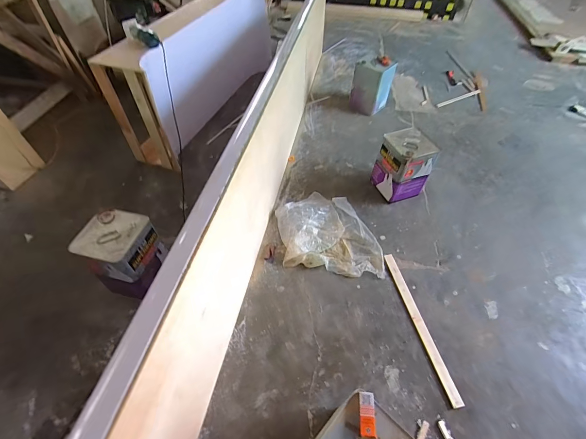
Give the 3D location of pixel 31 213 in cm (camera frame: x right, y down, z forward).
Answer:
(-133.3, -2.9, 153.6)

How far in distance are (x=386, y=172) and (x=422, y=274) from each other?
577 millimetres

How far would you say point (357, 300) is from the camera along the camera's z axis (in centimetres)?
137.3

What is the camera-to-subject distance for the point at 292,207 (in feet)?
5.257

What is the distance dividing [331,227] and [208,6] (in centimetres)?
167.7

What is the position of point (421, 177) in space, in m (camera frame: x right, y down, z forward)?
(0.693, -0.228, 1.630)

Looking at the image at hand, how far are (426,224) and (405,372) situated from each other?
0.769 m

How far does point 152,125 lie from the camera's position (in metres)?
1.619

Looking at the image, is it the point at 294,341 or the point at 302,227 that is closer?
the point at 294,341

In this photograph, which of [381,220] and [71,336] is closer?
[71,336]

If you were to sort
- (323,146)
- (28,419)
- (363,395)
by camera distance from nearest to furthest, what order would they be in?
1. (363,395)
2. (28,419)
3. (323,146)

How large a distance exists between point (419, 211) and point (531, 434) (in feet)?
3.370

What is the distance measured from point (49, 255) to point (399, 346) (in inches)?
64.79

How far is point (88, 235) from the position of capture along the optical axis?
3.845ft

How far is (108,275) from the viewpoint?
48.11 inches

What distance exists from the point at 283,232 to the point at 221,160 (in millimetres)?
612

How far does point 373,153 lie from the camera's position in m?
2.010

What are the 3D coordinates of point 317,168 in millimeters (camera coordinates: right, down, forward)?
(154, -319, 1891)

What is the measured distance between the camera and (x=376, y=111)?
218.9cm

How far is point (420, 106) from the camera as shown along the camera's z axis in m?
2.296

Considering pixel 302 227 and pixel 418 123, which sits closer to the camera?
pixel 302 227

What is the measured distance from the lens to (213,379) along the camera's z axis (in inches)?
44.35

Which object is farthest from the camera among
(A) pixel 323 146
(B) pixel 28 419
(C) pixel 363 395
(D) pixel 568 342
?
(A) pixel 323 146
